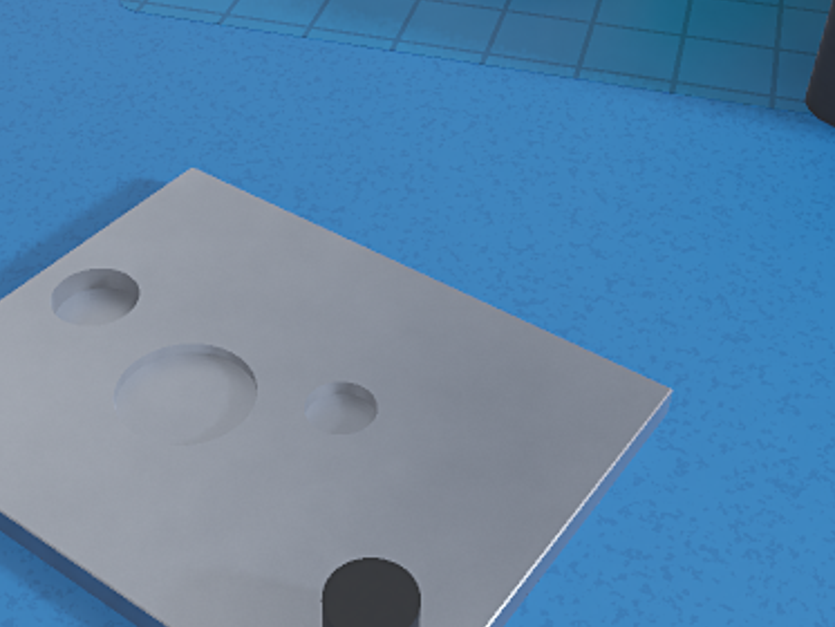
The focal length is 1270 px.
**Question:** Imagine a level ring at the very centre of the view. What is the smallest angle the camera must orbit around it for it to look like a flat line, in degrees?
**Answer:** About 42°.

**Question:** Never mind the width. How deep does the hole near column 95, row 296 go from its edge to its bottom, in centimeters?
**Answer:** About 1 cm.

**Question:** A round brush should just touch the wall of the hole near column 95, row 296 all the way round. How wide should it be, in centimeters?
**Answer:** About 3 cm.

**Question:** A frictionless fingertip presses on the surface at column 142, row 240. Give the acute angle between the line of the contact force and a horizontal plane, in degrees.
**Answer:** About 90°.

